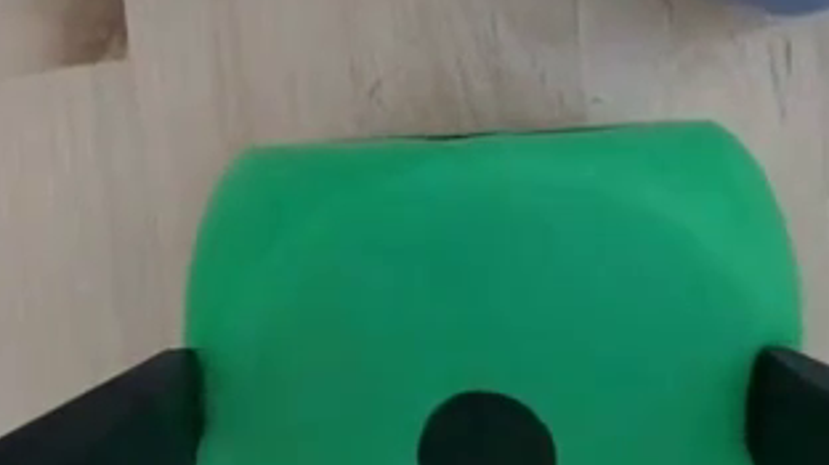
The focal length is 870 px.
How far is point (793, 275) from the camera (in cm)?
11.0
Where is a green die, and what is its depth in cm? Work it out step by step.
Pixel: (490, 407)
Endpoints: (204, 444), (742, 412)
Size in pixels = sqrt((742 - 204)**2 + (444 - 412)**2) = 539 px
Actual size ~ 6.5 cm
Depth = focal length * actual size / size in pixels = 870 * 6.5 / 539 = 10.5 cm
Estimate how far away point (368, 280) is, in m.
0.103
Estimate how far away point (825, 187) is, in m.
0.132
